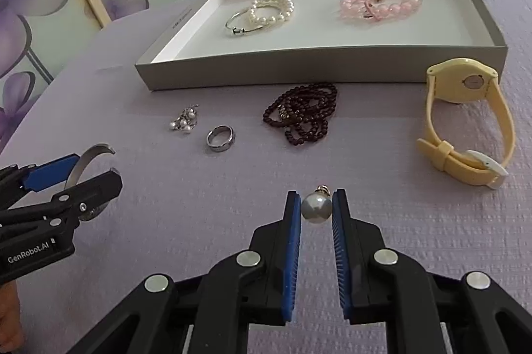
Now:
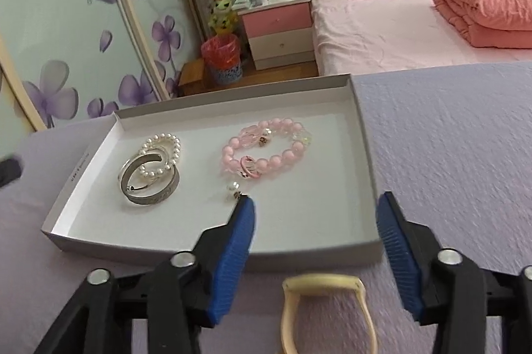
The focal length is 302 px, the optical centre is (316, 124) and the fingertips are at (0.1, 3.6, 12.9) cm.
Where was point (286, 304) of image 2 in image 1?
[430, 87]
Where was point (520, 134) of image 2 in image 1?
out of view
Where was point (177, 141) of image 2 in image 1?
[289, 0]
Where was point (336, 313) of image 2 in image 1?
[465, 119]
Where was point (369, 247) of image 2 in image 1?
[497, 53]
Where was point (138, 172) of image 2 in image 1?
[248, 19]
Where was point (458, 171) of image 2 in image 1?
out of view
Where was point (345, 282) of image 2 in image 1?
[484, 68]
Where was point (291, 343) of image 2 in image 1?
[434, 126]
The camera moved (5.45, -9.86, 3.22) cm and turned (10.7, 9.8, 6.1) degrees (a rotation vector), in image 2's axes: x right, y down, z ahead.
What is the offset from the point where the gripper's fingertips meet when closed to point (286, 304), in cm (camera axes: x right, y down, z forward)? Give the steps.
Match in image 1: (430, 87)
Lens distortion: too large to triangulate
Estimated depth: about 15.1 cm
Right of the camera: about -1.7 cm
Down from the camera: about 10.4 cm
Offset = (right, down, depth) - fingertips = (-1.7, 10.4, 15.1) - (0.1, 3.6, 12.9) = (-1.8, 6.8, 2.2) cm
Between the fingers? no
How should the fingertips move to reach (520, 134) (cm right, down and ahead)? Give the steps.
Match in image 1: out of view, so can't triangulate
Estimated depth: about 26.0 cm
Right of the camera: about 21.1 cm
Down from the camera: about 1.1 cm
Offset = (right, down, depth) - fingertips = (21.1, 1.1, 26.0) - (0.1, 3.6, 12.9) = (21.0, -2.5, 13.1) cm
Between the fingers? no
